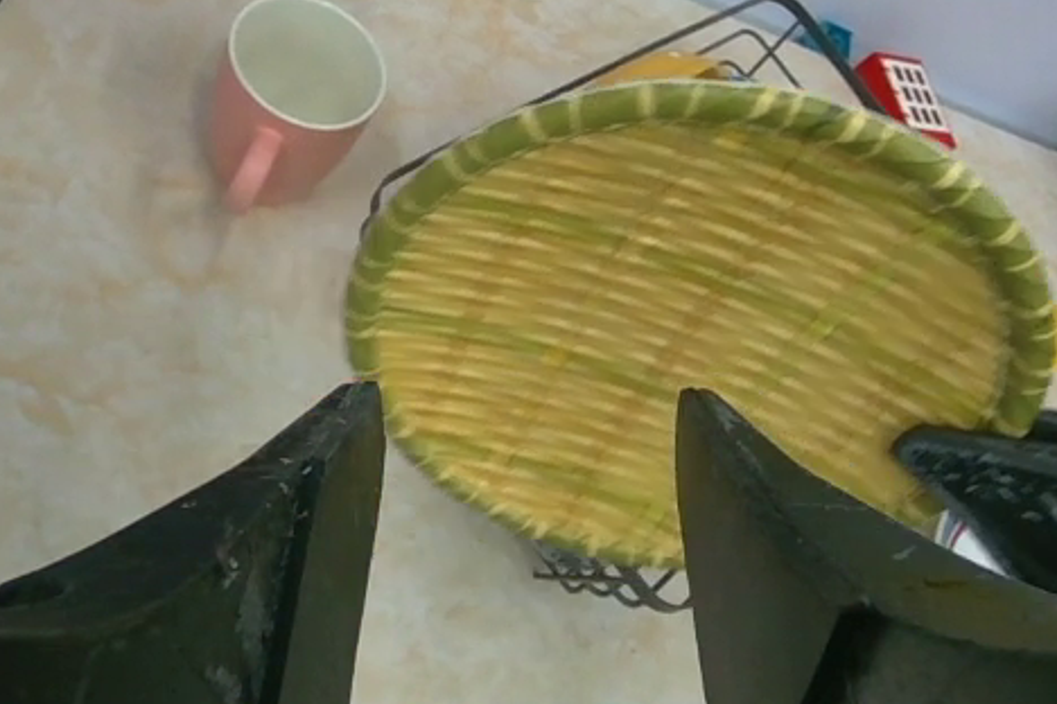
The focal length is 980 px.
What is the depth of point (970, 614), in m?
0.066
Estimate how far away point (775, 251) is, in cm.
22.2
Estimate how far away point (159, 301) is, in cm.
51.1
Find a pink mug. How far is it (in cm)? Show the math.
Pixel: (303, 71)
Edges: (268, 204), (323, 1)
Size in pixels = sqrt((323 - 268)^2 + (204 - 1)^2) = 210 px
Real size: about 11.4 cm
Distance from the camera = focal length * real size / size in pixels = 980 * 11.4 / 210 = 53.2 cm
